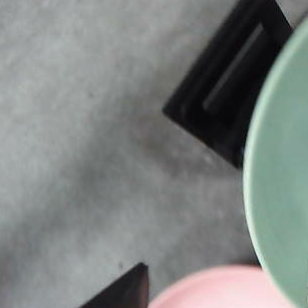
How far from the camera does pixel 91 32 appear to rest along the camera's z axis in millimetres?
506

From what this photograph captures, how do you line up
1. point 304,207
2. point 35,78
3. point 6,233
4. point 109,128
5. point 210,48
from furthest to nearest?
point 35,78
point 6,233
point 109,128
point 210,48
point 304,207

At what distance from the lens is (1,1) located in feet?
1.982

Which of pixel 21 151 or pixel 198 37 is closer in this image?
pixel 198 37

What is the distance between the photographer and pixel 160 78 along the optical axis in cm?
43.9

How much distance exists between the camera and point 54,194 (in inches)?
18.44

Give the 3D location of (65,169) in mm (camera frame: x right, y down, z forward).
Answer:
(-87, 16, 471)

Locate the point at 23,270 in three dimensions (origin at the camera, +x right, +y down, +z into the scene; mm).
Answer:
(-125, 114, 461)

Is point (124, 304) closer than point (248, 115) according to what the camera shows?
Yes

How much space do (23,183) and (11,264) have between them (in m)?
0.082

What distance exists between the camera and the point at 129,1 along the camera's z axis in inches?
19.26

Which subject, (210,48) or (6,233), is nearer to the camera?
(210,48)

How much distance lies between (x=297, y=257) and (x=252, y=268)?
8.4 cm

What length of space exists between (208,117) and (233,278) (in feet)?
0.401

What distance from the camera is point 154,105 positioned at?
43.4 cm

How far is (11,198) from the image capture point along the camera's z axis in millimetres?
498

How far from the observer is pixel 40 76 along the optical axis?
52.8 centimetres

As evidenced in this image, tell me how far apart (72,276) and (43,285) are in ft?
0.112

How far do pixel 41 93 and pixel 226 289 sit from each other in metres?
0.309

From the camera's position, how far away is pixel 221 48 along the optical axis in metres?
0.311

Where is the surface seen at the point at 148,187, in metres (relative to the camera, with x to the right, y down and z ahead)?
(-0.005, 0.031, 0.412)

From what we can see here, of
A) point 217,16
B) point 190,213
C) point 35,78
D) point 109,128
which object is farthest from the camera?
point 35,78

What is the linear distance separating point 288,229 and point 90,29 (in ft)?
1.172
